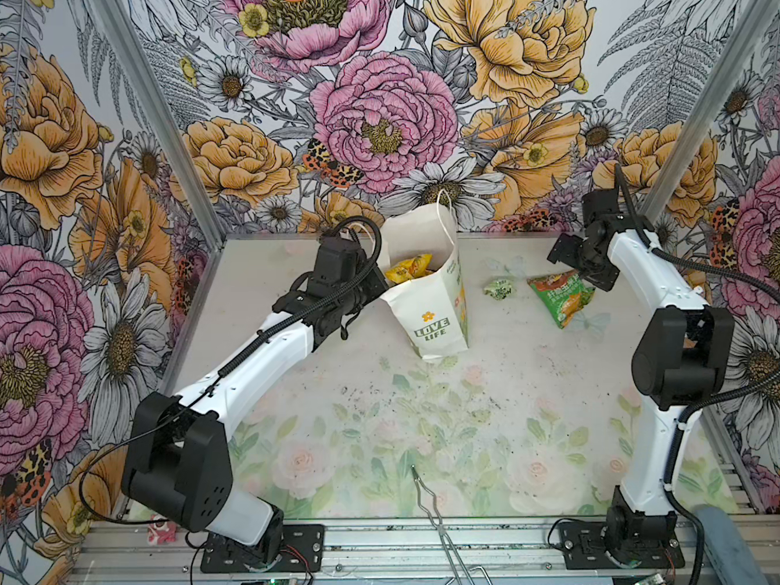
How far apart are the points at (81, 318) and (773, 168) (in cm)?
126.8
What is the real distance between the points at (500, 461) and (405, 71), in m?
0.812
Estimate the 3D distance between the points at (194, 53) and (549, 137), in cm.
79.0
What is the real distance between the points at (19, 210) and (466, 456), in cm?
83.8
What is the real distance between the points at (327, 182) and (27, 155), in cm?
60.4
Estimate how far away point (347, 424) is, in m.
0.896
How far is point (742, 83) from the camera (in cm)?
88.9
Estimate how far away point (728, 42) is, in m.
0.879
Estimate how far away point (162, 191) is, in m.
1.010
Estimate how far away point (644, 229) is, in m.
0.695
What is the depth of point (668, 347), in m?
0.553
